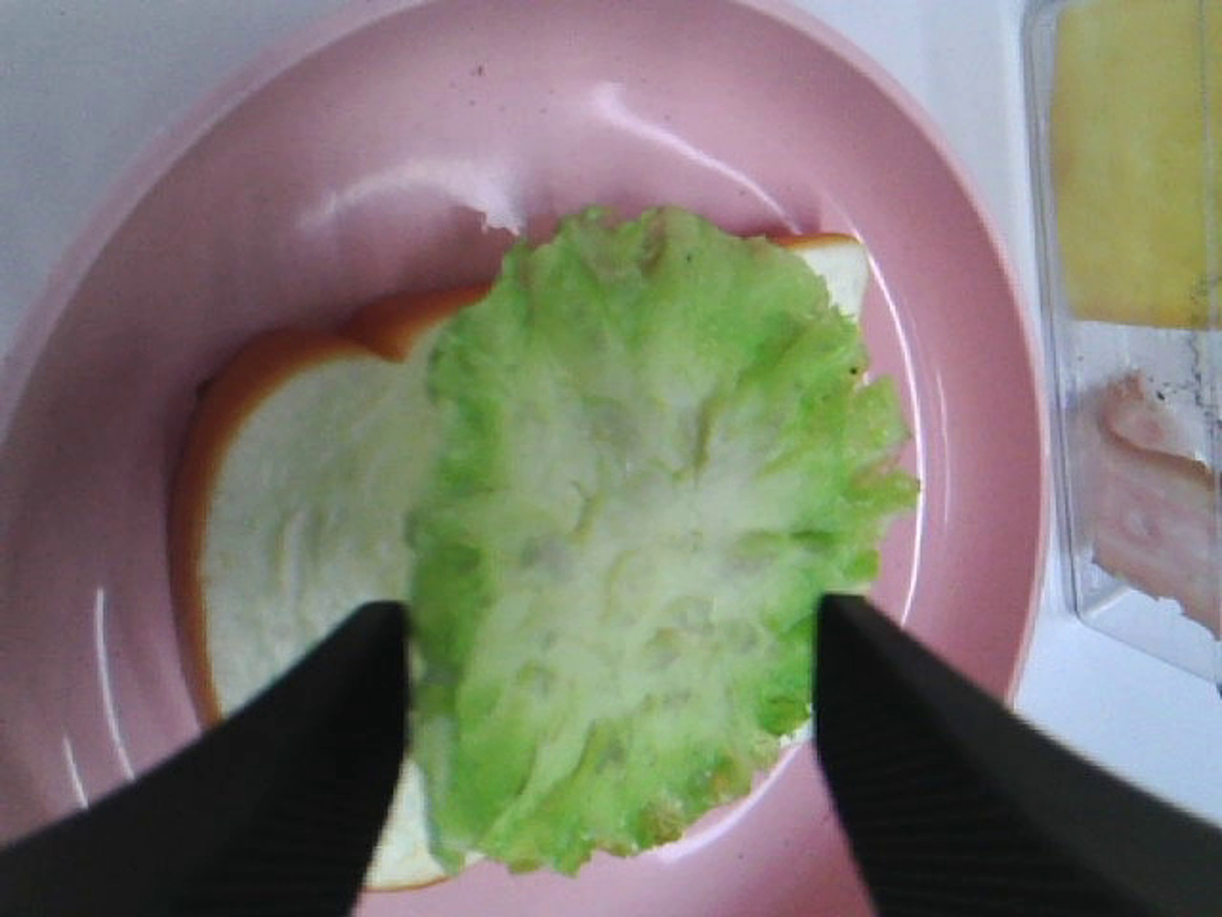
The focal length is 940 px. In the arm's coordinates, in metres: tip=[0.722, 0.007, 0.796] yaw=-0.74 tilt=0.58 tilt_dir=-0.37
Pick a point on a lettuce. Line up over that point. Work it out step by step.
Lettuce: at (650, 554)
Going straight down, the gripper lands at: (492, 586)
Error right in the image ≈ 0.030 m
Error up in the image ≈ 0.001 m
Image right, in the arm's axes = (cos(yaw), sin(yaw)) = (cos(-0.74), sin(-0.74)) = (0.738, -0.674)
Image up, in the arm's axes = (-sin(yaw), cos(yaw)) = (0.674, 0.738)
Move = error right * image right + error up * image up = 0.030 * (0.738, -0.674) + 0.001 * (0.674, 0.738) = (0.023, -0.019) m
Target = tip + move = (0.722, 0.007) + (0.023, -0.019) = (0.745, -0.012) m
Length of the move = sqrt(0.023^2 + (-0.019)^2) = 0.030 m
Lined up before the move (within 0.02 m)? 0.030 >= 0.02, so no
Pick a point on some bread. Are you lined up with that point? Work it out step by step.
Bread: at (289, 537)
Going straight down, the gripper lands at: (492, 586)
Error right in the image ≈ -0.029 m
Error up in the image ≈ 0.011 m
Image right, in the arm's axes = (cos(yaw), sin(yaw)) = (cos(-0.74), sin(-0.74)) = (0.738, -0.674)
Image up, in the arm's axes = (-sin(yaw), cos(yaw)) = (0.674, 0.738)
Move = error right * image right + error up * image up = -0.029 * (0.738, -0.674) + 0.011 * (0.674, 0.738) = (-0.014, 0.028) m
Target = tip + move = (0.722, 0.007) + (-0.014, 0.028) = (0.708, 0.035) m
Length of the move = sqrt((-0.014)^2 + 0.028^2) = 0.031 m
Lined up (within 0.02 m)? 0.031 >= 0.02, so no
